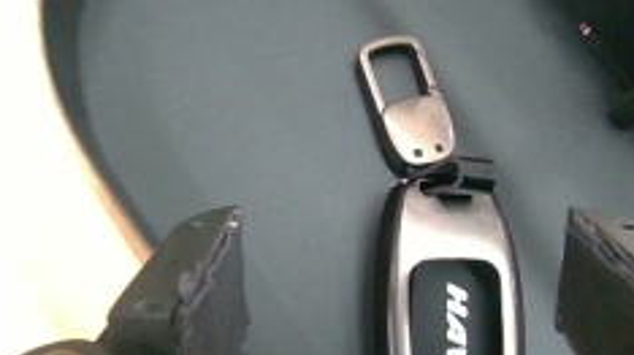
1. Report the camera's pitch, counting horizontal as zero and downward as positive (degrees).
74°
